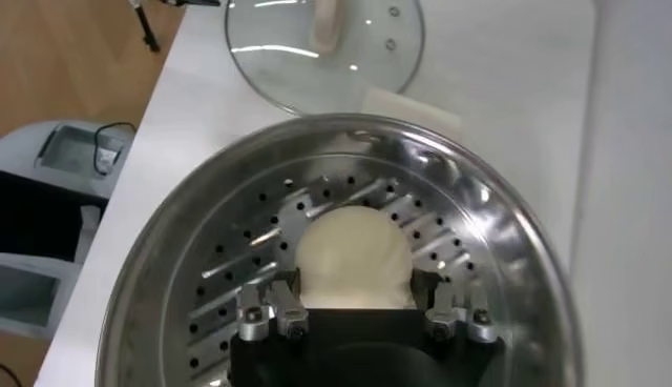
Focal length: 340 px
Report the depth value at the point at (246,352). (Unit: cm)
Approximately 13.7 centimeters.
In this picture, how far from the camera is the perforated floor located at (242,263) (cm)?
Approximately 28.2 centimeters.
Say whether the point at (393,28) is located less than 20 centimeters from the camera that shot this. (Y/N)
N.
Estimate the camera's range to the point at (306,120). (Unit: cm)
Approximately 23.5 centimeters.
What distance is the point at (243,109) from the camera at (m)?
Approximately 0.460 meters.
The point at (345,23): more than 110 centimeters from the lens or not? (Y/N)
N.
